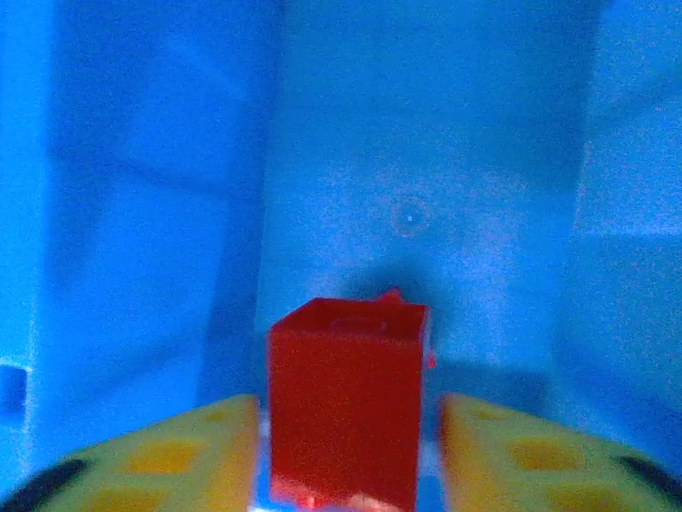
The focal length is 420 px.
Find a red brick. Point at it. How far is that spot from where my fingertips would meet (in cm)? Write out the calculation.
Where the fingertips would meet: pixel (348, 415), depth ≈ 9.3 cm
Red brick: pixel (346, 416), depth ≈ 8.3 cm
Ahead = object depth - fingertip depth = 8.3 - 9.3 = -1.0 cm
Right of the fingertips ≈ -0.1 cm
Down from the fingertips ≈ -0.3 cm
Distance = sqrt(ahead^2 + right^2 + down^2) = sqrt((-1.0)^2 + (-0.1)^2 + (-0.3)^2) = 1.0 cm
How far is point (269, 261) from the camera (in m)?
0.18
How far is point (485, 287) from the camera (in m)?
0.17
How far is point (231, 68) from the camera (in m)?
0.14
